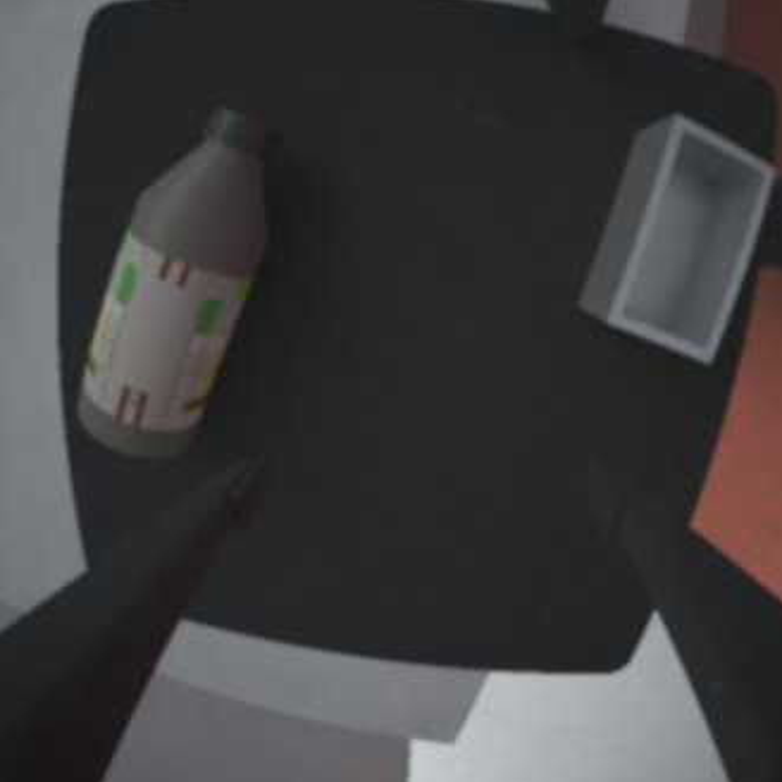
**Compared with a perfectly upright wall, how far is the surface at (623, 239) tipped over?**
~1°

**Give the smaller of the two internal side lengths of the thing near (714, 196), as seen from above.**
~41 mm

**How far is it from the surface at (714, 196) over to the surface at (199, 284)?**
~229 mm

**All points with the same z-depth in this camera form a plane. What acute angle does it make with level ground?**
~18°

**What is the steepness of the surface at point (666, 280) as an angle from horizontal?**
~0°

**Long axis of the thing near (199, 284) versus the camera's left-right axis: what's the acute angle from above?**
~64°

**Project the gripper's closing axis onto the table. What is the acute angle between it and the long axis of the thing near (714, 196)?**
~73°

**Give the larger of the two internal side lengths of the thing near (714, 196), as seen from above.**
~78 mm

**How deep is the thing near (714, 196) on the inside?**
~39 mm

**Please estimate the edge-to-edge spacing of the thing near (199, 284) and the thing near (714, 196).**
~138 mm

